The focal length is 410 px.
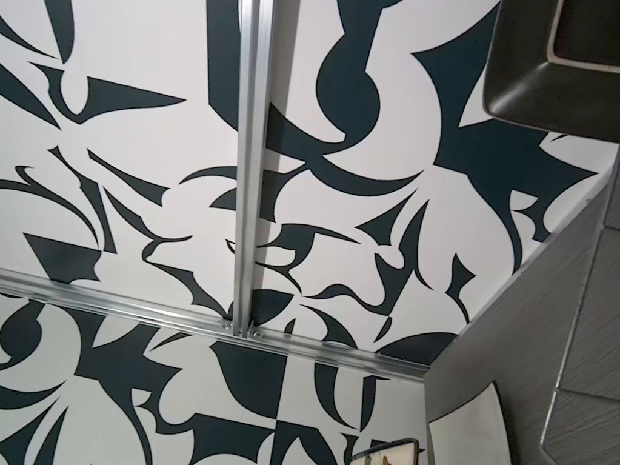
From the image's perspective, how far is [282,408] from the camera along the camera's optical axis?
2.586ft

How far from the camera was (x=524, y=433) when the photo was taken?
0.473m

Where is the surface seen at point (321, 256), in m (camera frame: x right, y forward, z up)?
(0.019, 0.674, -0.040)

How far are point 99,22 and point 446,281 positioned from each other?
1.875 ft

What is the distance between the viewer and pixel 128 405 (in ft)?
2.440

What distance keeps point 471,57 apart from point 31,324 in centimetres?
87.2

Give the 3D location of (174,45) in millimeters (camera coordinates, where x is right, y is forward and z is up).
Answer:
(-145, 463, 186)

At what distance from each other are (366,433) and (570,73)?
71.2 cm

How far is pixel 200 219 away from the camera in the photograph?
653 mm

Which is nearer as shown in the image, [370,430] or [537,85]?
[537,85]

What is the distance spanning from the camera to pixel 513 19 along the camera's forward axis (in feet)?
0.920

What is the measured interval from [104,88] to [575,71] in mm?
488

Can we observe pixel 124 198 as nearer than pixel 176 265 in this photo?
Yes

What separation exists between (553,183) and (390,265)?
26.2cm

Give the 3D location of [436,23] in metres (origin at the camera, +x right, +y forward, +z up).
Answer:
(0.125, 0.411, 0.190)

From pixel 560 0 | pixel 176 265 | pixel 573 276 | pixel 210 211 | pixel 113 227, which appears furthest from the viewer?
pixel 176 265

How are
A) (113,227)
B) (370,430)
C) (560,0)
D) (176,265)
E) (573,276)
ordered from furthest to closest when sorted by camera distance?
1. (370,430)
2. (176,265)
3. (113,227)
4. (573,276)
5. (560,0)

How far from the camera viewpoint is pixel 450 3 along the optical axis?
398 mm

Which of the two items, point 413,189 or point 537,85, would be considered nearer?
point 537,85

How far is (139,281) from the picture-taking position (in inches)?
31.45

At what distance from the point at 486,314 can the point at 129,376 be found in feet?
2.162

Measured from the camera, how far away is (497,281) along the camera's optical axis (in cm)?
64.4

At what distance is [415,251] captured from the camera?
63.3 cm
